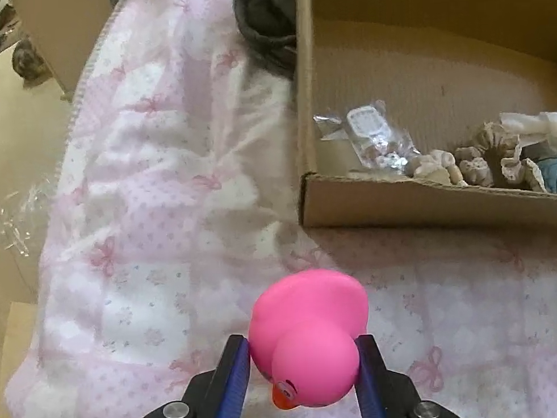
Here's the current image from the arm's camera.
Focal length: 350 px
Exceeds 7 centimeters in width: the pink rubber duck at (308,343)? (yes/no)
no
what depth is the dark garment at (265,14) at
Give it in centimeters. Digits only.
25
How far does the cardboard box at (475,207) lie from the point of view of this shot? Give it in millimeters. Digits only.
148
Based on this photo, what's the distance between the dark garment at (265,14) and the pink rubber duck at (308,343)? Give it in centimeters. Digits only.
28
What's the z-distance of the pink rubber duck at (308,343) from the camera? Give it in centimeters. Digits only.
10
